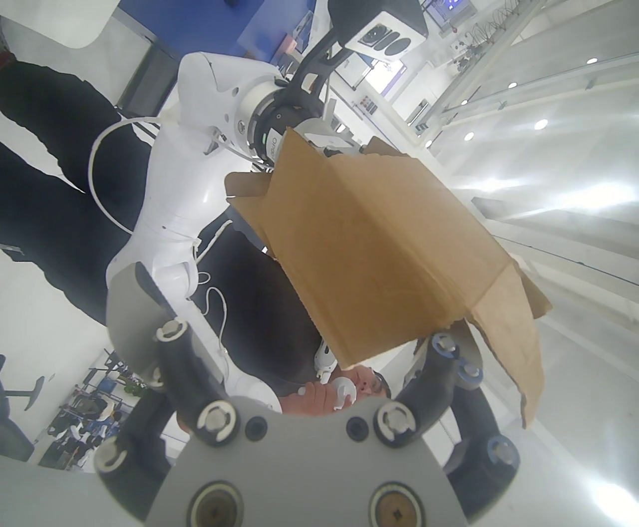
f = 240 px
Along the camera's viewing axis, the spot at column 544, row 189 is 418.9 cm out.
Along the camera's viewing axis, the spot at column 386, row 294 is 10.3 cm out.
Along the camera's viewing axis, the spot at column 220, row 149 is 27.3 cm out.
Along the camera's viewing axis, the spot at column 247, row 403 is 6.4 cm out.
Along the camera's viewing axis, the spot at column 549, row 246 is 442.9 cm out.
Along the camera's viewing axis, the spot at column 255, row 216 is 17.2 cm out.
